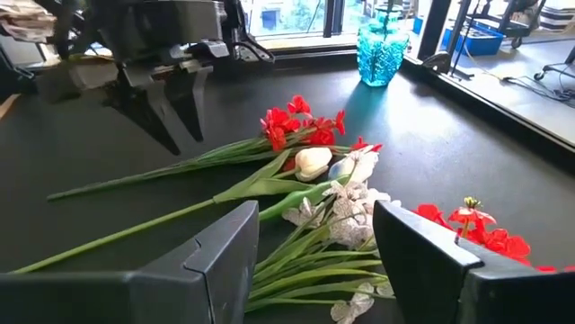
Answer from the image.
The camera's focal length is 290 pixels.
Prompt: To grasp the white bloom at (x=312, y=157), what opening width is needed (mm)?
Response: ~33 mm

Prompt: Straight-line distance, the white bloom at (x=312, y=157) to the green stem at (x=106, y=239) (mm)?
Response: ~205 mm

